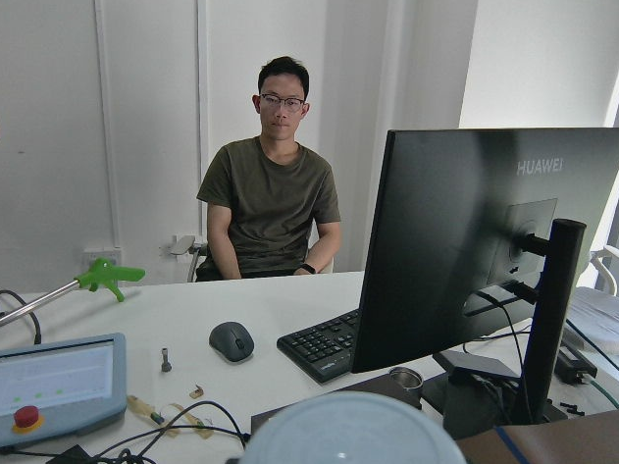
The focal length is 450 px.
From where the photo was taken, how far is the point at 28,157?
2.021 m

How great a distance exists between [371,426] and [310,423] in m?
0.026

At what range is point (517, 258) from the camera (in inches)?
26.00

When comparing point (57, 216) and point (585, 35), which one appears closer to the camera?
point (585, 35)

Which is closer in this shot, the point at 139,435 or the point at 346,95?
the point at 139,435

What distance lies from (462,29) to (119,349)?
1.619 m

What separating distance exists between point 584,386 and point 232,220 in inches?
46.43

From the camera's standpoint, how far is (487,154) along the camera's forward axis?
0.552m

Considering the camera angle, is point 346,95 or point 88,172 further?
point 346,95

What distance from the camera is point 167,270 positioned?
93.42 inches

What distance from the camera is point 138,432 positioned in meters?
0.654

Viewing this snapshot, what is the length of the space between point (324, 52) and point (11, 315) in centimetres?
186.4

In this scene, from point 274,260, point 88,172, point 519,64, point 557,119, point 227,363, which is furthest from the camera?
point 88,172

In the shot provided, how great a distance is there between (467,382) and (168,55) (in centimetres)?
189.3

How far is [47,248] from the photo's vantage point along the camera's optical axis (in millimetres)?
2173

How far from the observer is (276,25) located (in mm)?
2127

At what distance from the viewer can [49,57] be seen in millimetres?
1918

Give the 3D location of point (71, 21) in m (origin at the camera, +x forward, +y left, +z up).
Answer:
(1.898, 1.004, 0.889)

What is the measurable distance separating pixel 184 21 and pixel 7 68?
2.513 feet

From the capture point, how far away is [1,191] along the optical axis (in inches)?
80.17

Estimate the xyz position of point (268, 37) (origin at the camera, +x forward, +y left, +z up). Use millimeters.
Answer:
(2134, 194, 916)

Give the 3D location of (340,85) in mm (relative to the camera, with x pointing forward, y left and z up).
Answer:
(2304, -159, 744)

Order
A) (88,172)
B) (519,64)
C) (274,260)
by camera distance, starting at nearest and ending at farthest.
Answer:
(274,260) < (519,64) < (88,172)
